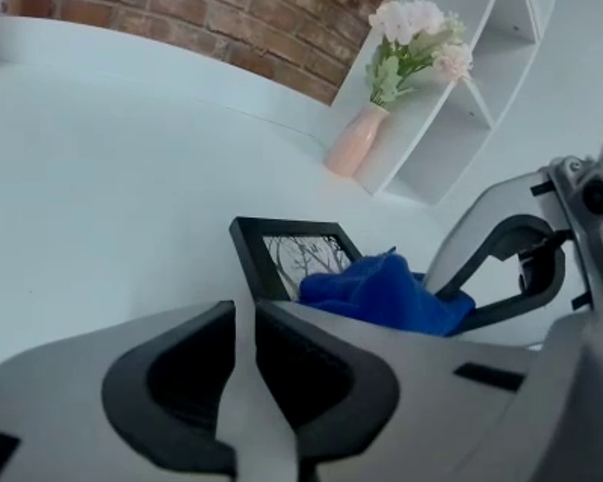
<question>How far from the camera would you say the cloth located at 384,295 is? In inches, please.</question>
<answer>4.5 inches</answer>
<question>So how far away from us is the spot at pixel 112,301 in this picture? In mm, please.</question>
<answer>87 millimetres</answer>
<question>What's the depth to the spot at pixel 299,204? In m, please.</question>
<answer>0.247 metres</answer>
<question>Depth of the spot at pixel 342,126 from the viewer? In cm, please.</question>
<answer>44.5 centimetres</answer>
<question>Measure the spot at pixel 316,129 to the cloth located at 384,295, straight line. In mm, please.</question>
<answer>478 millimetres</answer>
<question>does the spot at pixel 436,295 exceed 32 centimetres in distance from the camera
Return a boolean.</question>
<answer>false</answer>
